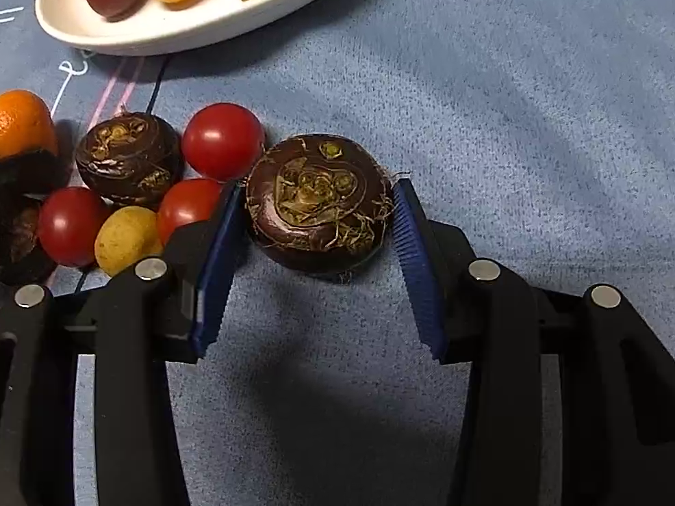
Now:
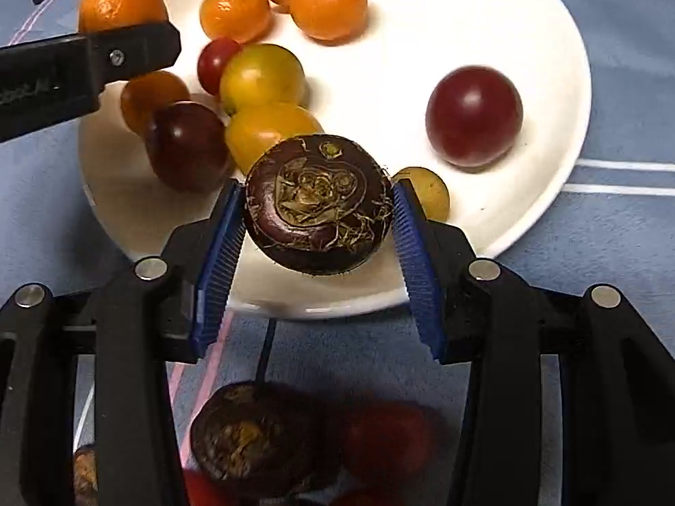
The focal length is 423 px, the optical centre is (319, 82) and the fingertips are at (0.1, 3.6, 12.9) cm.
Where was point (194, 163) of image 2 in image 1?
out of view
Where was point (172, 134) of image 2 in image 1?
out of view
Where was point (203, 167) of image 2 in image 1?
out of view
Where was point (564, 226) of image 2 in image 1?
[390, 5]
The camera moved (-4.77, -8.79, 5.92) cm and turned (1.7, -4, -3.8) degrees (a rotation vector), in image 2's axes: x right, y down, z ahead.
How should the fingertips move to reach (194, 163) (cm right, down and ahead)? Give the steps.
Same point in image 1: out of view, so can't triangulate
Depth by eye ≈ 16.8 cm
Right of the camera ≈ -5.2 cm
Down from the camera ≈ 3.4 cm
From the fingertips = (right, down, depth) − fingertips = (-5.2, 3.4, 16.8) − (0.1, 3.6, 12.9) = (-5.3, -0.2, 3.9) cm
Would closing now pinch that exact spot? no
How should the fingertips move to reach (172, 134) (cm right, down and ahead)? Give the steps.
Same point in image 1: out of view, so can't triangulate
Depth by eye ≈ 16.7 cm
Right of the camera ≈ -6.1 cm
Down from the camera ≈ 2.1 cm
From the fingertips = (right, down, depth) − fingertips = (-6.1, 2.1, 16.7) − (0.1, 3.6, 12.9) = (-6.2, -1.5, 3.8) cm
Would closing now pinch that exact spot? no
